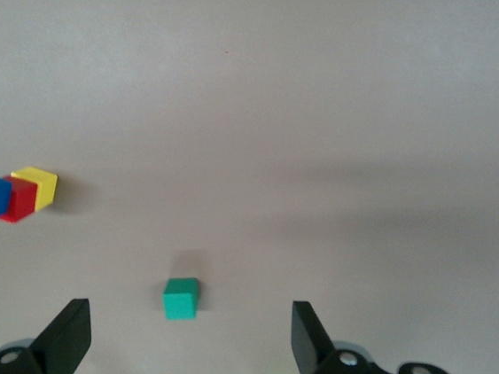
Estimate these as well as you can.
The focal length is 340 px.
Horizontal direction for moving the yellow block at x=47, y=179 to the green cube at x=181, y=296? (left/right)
right
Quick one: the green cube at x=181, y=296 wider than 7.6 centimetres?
no
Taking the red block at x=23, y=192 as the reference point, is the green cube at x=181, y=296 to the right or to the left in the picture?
right
